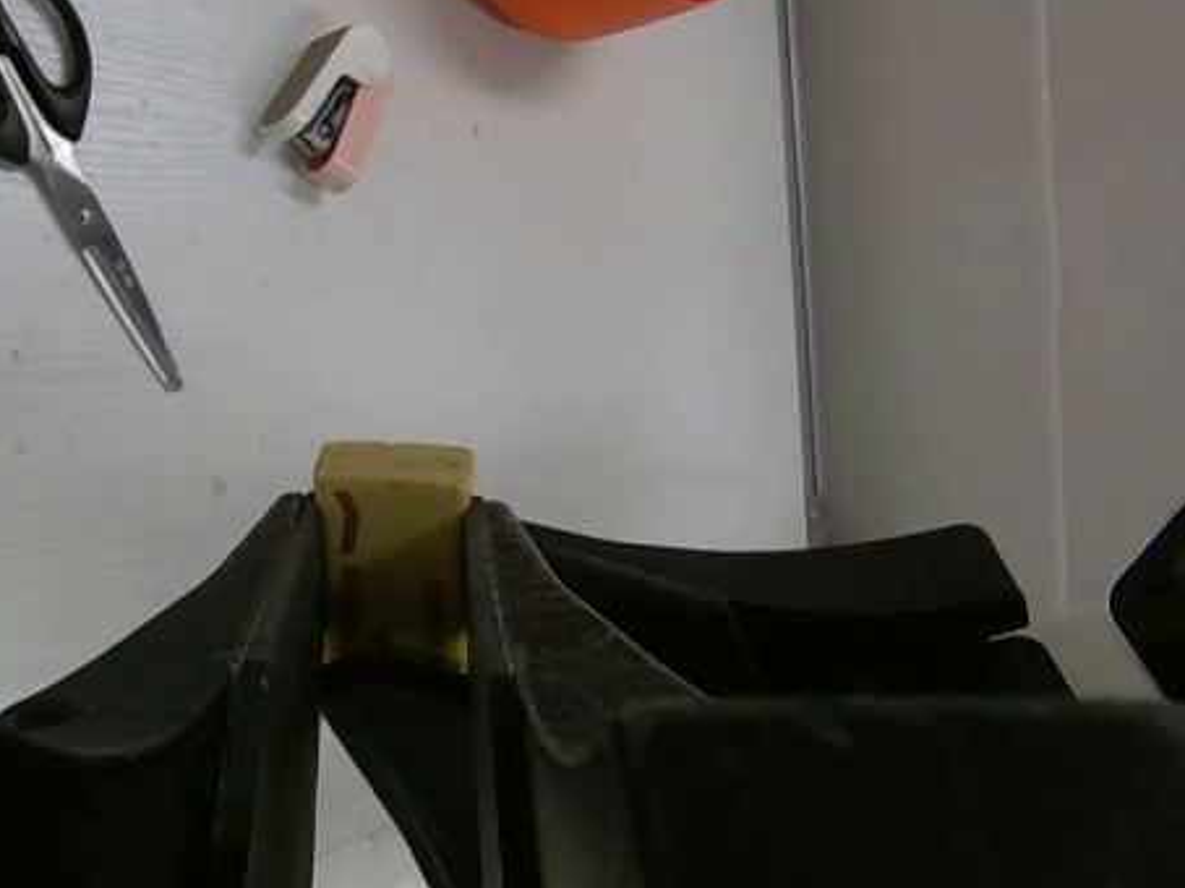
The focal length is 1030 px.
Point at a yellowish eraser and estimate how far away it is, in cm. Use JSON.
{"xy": [398, 479], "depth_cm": 13.6}
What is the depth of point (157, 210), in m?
0.380
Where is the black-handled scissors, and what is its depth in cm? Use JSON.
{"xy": [32, 118], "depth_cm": 34.4}
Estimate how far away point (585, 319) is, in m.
0.554
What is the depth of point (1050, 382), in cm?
67.0
